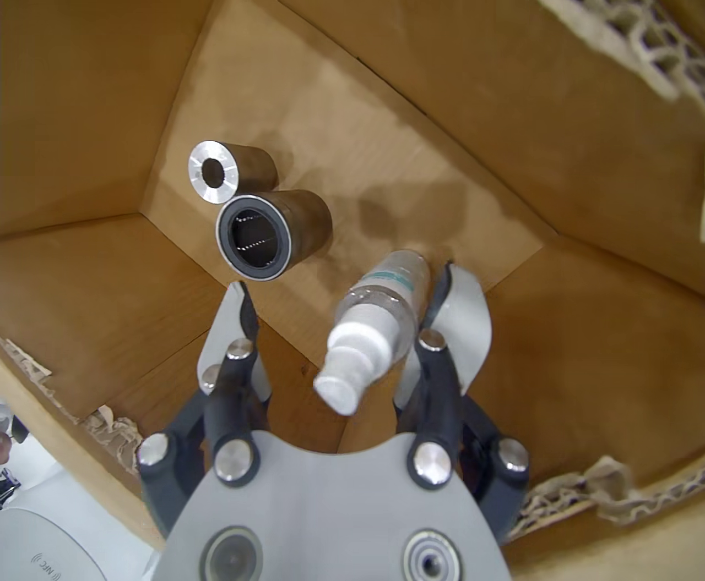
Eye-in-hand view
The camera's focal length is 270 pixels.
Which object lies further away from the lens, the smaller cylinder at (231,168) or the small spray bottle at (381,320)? The smaller cylinder, by depth.
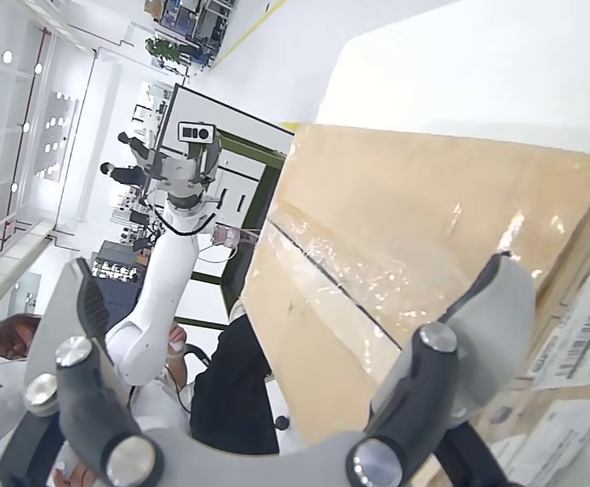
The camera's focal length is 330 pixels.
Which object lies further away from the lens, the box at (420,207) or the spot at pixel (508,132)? The spot at pixel (508,132), by depth.
